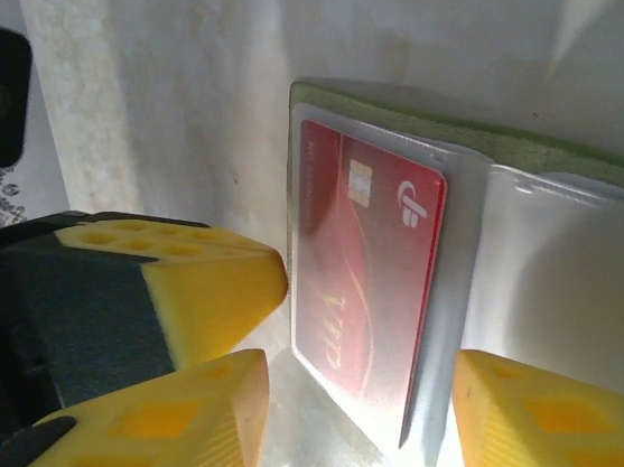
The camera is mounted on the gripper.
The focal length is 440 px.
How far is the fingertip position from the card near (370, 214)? The gap is 0.039m.
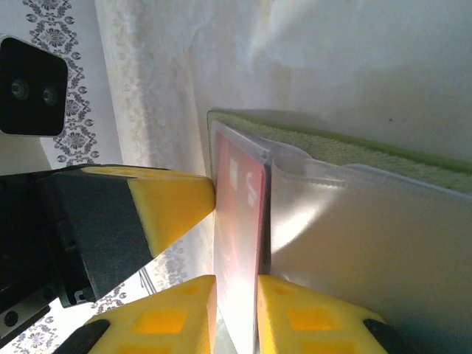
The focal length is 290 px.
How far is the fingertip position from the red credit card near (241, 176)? The gap is 0.038m.
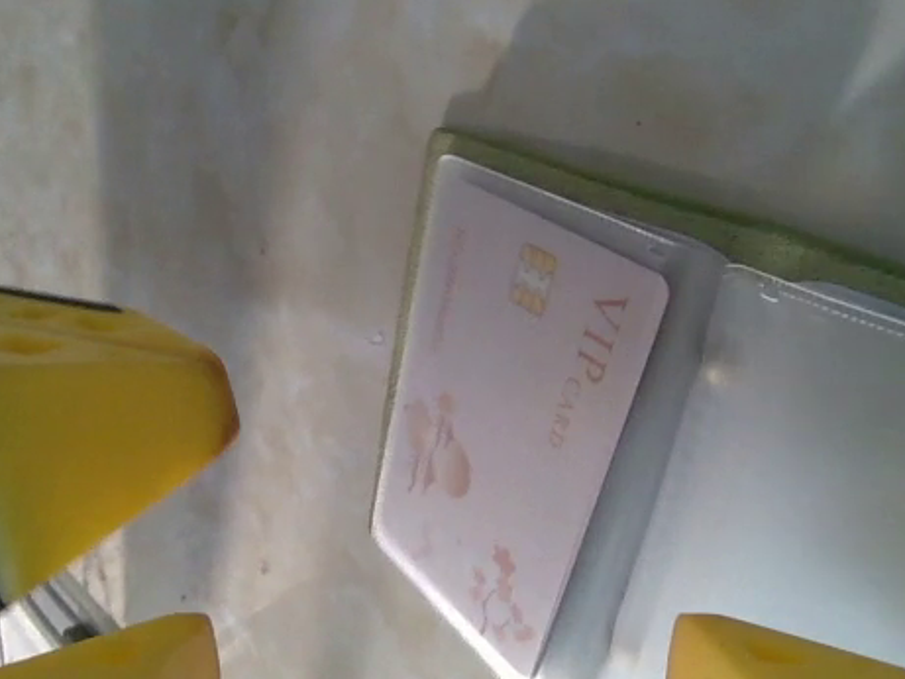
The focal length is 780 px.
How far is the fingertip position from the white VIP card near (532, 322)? The gap is 0.064m.
